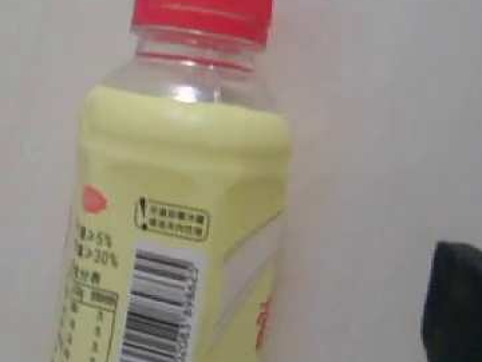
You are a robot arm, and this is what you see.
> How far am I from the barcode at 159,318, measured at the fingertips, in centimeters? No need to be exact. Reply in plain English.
I'd put it at 5 cm.
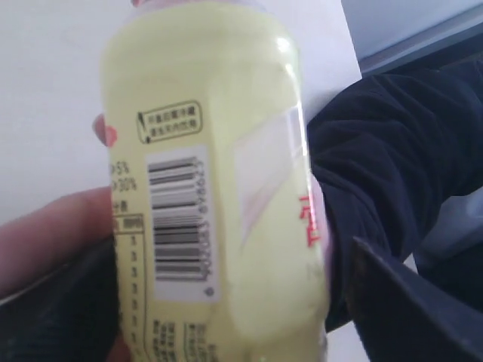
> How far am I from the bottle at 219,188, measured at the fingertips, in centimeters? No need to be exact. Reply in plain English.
I'd put it at 5 cm.
